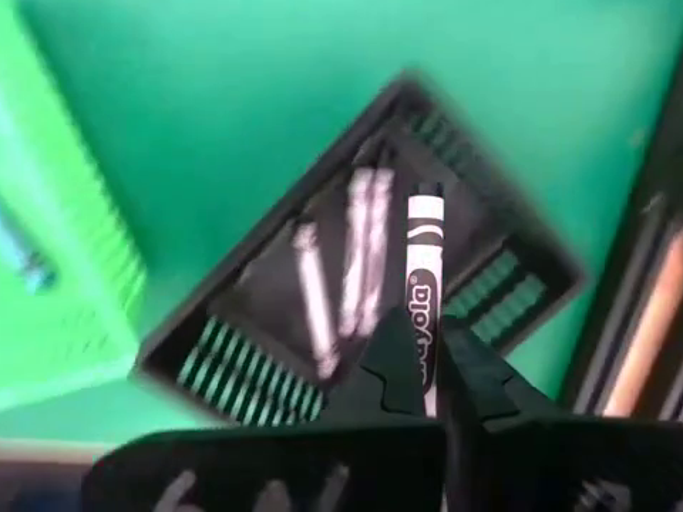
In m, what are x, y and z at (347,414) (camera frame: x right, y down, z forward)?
(0.001, 0.021, 0.062)

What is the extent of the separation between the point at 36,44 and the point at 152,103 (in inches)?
1.93

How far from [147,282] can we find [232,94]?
0.331 feet

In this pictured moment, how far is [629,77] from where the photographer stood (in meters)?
0.194

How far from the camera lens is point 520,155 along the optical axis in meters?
0.208

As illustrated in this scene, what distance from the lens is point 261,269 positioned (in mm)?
234

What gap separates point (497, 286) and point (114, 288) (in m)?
0.167

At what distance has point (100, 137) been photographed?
21.7cm

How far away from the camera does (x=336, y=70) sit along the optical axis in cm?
20.1

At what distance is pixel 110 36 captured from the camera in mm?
203

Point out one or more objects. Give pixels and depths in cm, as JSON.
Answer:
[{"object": "black label", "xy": [423, 263], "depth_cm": 10.3}, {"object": "black tray", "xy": [505, 285], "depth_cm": 20.9}]

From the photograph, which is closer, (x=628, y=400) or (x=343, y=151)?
(x=343, y=151)

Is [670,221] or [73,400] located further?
[73,400]

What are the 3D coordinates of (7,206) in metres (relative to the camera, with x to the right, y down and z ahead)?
(-0.151, -0.022, 0.221)

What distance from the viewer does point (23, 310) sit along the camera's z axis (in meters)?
0.235

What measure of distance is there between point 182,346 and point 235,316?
35 millimetres

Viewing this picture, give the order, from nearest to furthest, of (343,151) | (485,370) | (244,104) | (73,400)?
(485,370) → (343,151) → (244,104) → (73,400)

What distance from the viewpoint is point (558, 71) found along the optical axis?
0.638 feet
